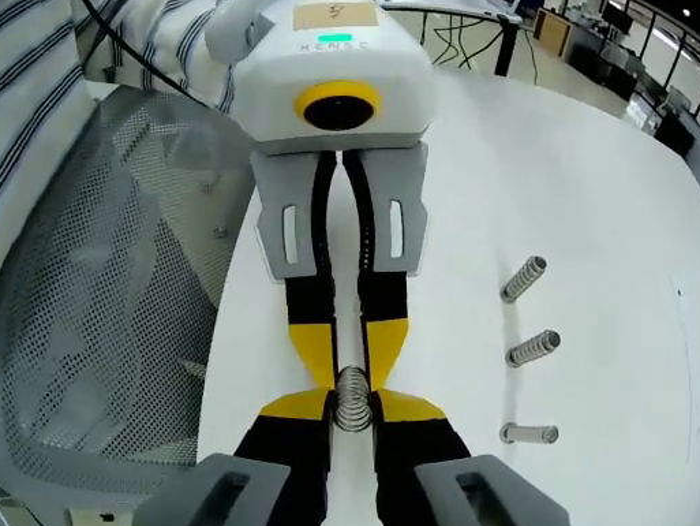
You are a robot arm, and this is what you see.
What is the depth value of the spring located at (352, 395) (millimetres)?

around 117 millimetres

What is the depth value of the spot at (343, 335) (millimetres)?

around 215 millimetres

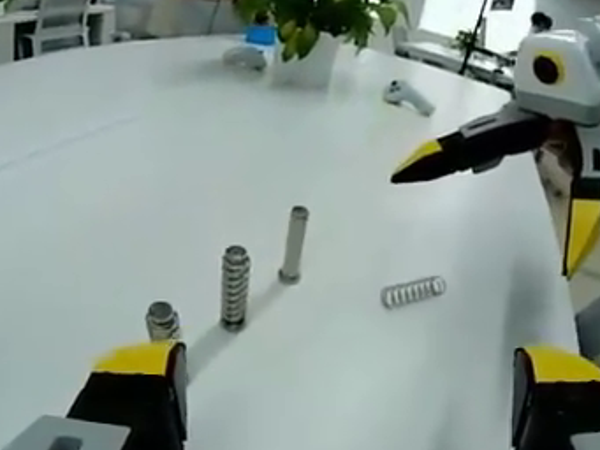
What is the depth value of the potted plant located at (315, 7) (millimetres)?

around 645 millimetres

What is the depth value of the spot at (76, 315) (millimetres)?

around 205 millimetres

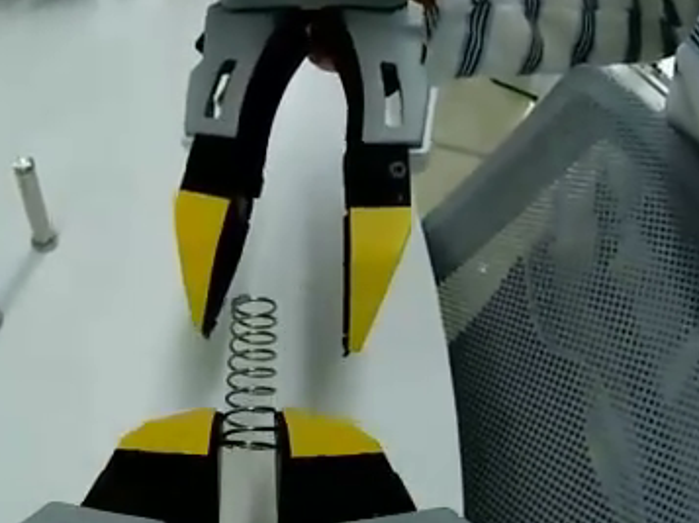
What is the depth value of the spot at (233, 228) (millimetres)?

around 140 millimetres

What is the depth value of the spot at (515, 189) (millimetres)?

around 262 millimetres

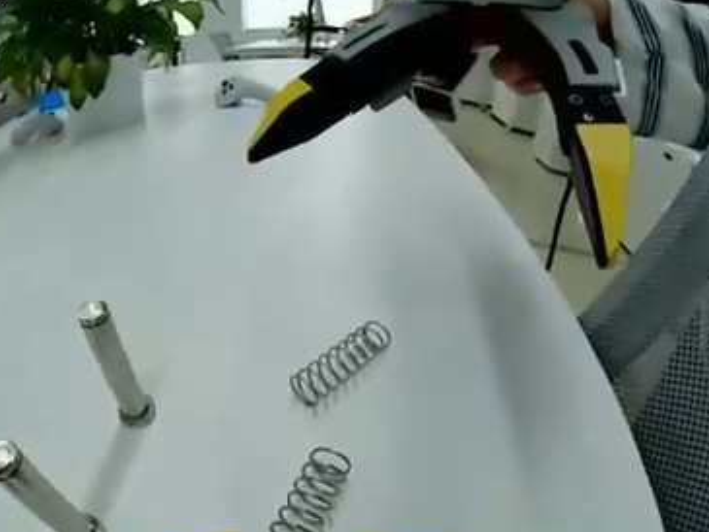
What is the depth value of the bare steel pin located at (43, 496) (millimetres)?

around 76 millimetres

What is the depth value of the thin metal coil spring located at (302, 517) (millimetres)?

around 120 millimetres

